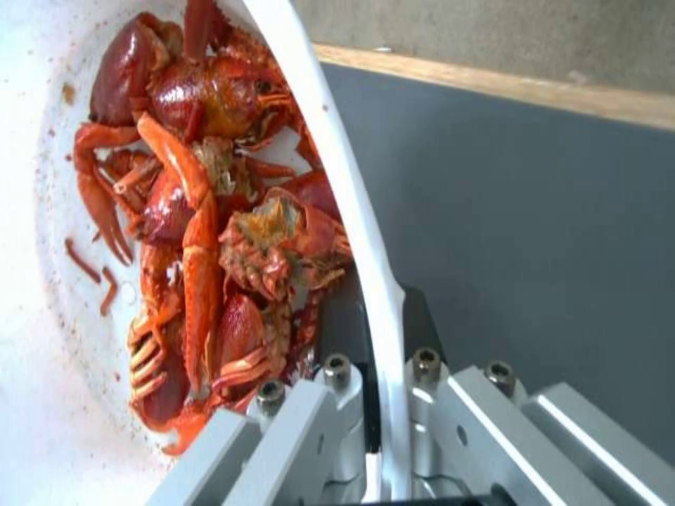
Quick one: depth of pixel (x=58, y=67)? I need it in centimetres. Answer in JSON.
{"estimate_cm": 15.7}
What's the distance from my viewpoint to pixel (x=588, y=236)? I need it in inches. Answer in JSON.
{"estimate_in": 9.3}
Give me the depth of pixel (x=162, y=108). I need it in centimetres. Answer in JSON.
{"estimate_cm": 13.9}
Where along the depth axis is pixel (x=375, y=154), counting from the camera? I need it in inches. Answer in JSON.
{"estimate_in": 13.2}
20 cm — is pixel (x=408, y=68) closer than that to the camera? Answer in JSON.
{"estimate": false}
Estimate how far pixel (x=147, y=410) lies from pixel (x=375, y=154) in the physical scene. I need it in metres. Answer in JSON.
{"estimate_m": 0.251}
